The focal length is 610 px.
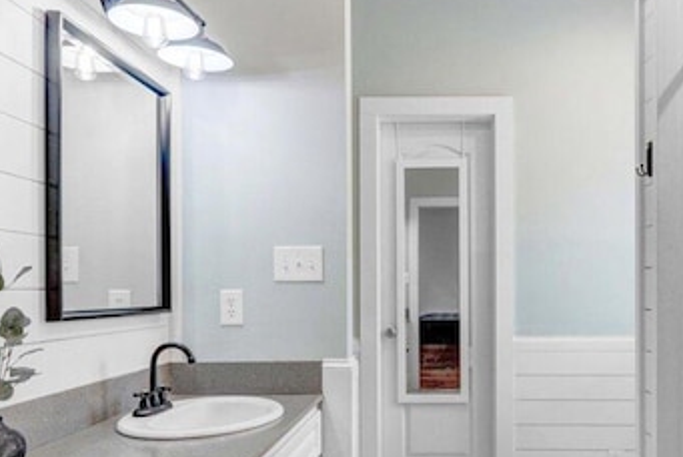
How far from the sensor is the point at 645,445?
5.52 feet

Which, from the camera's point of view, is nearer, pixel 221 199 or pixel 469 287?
pixel 221 199

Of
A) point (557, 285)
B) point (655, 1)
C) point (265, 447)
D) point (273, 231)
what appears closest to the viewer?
point (265, 447)

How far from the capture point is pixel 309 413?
1.86 metres

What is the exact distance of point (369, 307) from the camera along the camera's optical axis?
3170 millimetres

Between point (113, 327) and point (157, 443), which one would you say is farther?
point (113, 327)

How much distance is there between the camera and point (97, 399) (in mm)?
1770

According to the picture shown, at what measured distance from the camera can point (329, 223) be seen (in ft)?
7.12

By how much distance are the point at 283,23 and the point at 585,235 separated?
1793 mm

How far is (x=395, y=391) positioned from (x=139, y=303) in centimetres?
166

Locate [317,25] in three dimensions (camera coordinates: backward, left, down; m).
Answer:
(-2.25, 0.07, -0.69)

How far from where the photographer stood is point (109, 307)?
72.1 inches

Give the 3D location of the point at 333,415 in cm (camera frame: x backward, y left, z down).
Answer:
(-207, 2, 64)

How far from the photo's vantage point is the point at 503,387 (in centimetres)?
300

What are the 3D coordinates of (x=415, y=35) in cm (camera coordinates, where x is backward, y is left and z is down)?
(-328, -40, -98)

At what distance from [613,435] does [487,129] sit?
5.69ft

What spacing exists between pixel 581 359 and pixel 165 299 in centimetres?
202

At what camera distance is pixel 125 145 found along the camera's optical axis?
199 centimetres

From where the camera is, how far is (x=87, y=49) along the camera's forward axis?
1.83m

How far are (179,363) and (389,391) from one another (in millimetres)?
1402

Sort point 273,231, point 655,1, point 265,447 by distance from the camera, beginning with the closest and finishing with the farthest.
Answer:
point 265,447, point 655,1, point 273,231

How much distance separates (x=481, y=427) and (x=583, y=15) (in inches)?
87.7

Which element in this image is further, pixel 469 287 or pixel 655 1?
pixel 469 287
